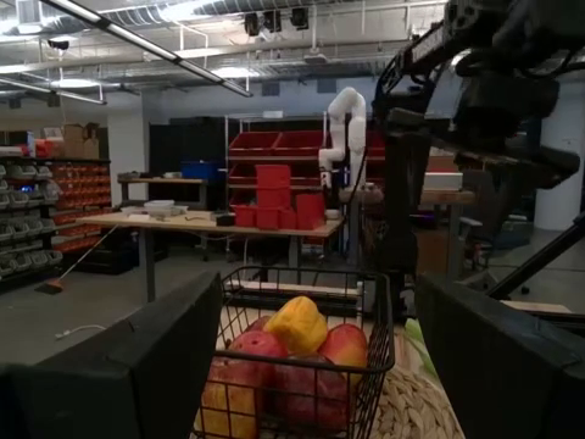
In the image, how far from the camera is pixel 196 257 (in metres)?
4.494

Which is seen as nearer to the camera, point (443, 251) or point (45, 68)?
point (443, 251)

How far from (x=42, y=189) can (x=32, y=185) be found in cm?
9.1

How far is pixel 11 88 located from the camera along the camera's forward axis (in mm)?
5468

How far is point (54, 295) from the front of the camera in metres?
3.456

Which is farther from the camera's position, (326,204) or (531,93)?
(326,204)

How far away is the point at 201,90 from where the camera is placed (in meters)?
5.542

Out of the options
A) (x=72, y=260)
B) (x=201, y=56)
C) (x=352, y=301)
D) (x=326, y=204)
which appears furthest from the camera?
(x=201, y=56)

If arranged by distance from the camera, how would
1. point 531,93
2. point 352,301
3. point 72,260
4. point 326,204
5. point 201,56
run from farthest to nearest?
point 201,56 > point 72,260 > point 326,204 > point 352,301 > point 531,93

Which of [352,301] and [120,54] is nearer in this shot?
[352,301]

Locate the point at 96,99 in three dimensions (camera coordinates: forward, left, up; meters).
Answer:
(5.619, 2.808, 1.722)

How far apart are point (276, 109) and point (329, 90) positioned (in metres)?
0.773

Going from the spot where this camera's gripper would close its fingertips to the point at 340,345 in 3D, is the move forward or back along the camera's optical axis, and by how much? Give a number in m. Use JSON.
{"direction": "forward", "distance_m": 0.374}

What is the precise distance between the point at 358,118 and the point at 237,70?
3.259 m

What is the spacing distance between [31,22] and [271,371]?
5.216 metres

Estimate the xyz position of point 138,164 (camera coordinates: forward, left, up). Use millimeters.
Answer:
(5463, 2145, 771)

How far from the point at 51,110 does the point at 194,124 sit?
97.50 inches

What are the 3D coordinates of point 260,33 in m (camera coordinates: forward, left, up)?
(4.503, 0.371, 2.122)

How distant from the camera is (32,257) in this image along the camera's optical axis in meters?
3.771

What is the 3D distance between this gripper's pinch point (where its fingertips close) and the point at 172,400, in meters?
0.051

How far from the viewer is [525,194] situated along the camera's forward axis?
1.251 feet

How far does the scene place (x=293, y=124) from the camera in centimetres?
445.9

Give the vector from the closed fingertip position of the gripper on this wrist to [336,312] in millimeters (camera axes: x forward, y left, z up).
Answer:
(683, -80, -167)

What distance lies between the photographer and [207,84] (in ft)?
18.055

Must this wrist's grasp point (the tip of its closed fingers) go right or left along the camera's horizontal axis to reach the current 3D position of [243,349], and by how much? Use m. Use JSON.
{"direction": "left", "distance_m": 0.066}

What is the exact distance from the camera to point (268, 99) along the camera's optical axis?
546.3 cm

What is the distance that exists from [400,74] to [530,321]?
0.623m
